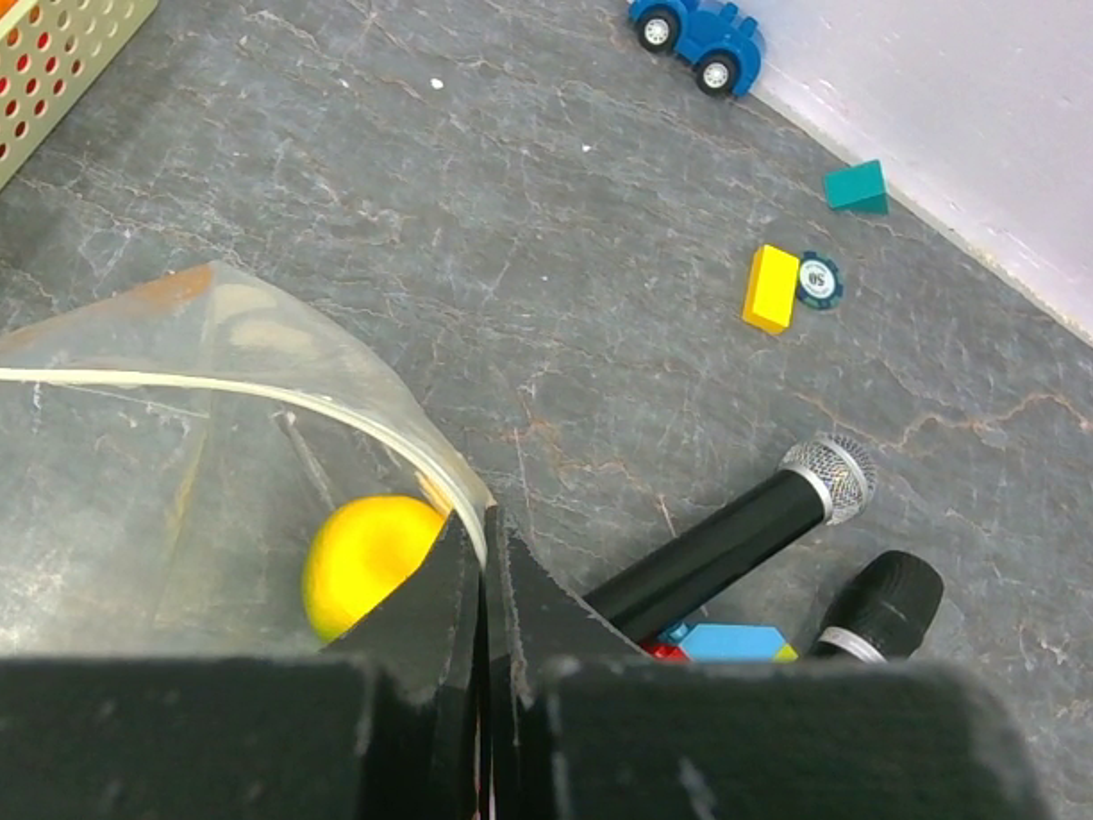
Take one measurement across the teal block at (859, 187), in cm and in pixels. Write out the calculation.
Real size ≈ 3.6 cm
Edge pixels: (826, 187), (884, 187)
Size in pixels = 884 − 826 = 58 px
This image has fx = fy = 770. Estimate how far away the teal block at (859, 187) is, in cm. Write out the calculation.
Depth = focal length × real size / size in pixels = 770 × 3.6 / 58 = 47.8 cm
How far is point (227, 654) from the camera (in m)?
0.344
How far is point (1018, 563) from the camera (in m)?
0.480
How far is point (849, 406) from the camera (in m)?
0.476
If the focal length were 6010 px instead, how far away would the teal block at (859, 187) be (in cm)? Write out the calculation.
Depth = focal length × real size / size in pixels = 6010 × 3.6 / 58 = 373.0 cm
